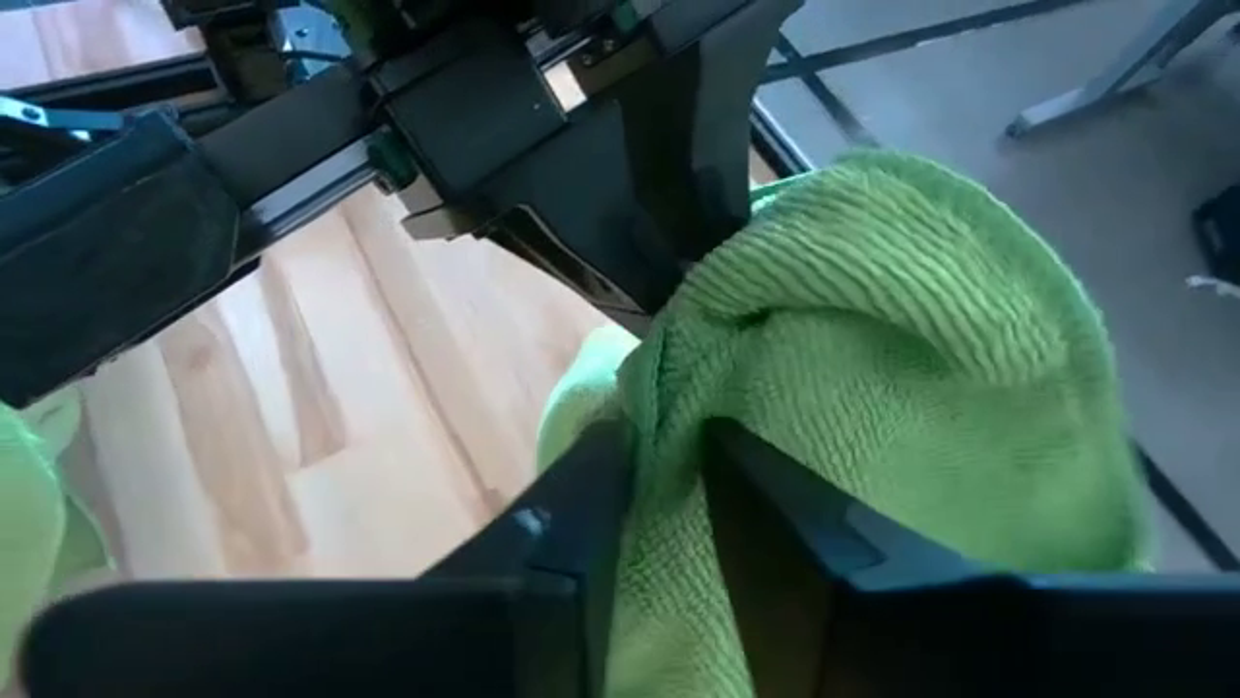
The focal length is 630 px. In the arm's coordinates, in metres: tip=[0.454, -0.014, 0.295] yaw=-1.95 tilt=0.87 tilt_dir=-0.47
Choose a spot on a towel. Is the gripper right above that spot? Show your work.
Towel: at (669, 419)
Going straight down, the gripper lands at: (677, 453)
Gap right in the image ≈ -0.001 m
Gap up in the image ≈ 0.006 m
Image right, in the arm's axes = (cos(yaw), sin(yaw)) = (cos(-1.95), sin(-1.95)) = (-0.370, -0.929)
Image up, in the arm's axes = (-sin(yaw), cos(yaw)) = (0.929, -0.370)
Move = gap right * image right + gap up * image up = -0.001 * (-0.370, -0.929) + 0.006 * (0.929, -0.370) = (0.006, -0.001) m
Target = tip + move = (0.454, -0.014) + (0.006, -0.001) = (0.460, -0.015) m
Distance to move = sqrt(0.006^2 + (-0.001)^2) = 0.006 m
Lined up (within 0.02 m)? 0.006 < 0.02, so yes
